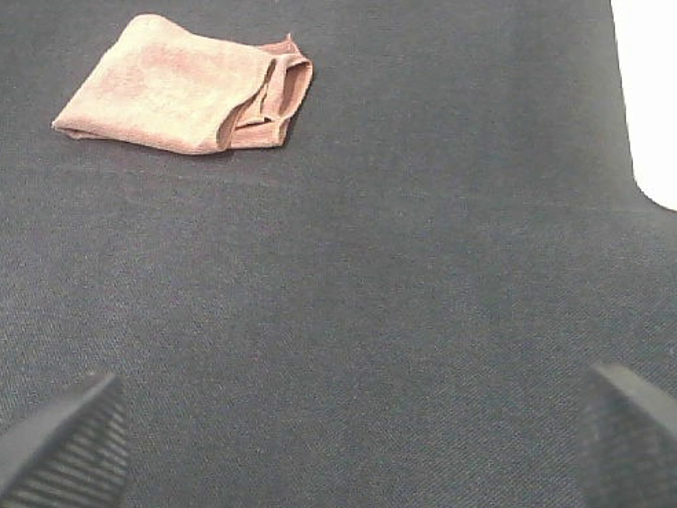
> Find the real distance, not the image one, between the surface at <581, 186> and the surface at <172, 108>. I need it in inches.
Around 13 inches.
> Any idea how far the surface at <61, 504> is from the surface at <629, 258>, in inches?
Around 16 inches.
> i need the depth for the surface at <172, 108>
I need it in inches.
Around 22 inches.
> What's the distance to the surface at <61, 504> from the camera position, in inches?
Around 4 inches.
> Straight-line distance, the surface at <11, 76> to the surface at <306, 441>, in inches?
Around 18 inches.
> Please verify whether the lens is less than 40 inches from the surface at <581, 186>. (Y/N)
Y.
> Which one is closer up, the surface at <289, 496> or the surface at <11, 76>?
The surface at <289, 496>.
